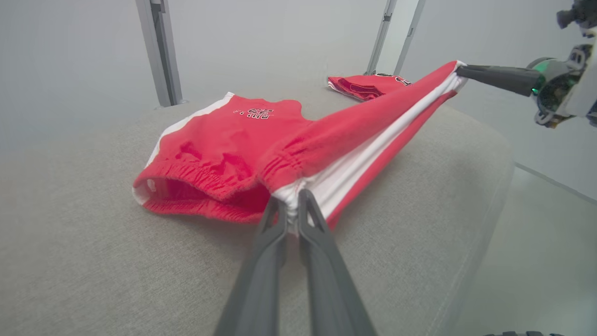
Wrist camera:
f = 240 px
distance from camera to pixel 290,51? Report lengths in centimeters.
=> Around 90 cm.
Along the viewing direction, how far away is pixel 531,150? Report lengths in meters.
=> Around 0.94 m.
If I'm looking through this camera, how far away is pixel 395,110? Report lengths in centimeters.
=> Around 17 cm.
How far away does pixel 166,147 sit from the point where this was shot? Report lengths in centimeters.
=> Around 21 cm.
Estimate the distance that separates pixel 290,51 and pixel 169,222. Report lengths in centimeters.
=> Around 84 cm.
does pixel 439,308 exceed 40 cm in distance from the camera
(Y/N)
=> N.
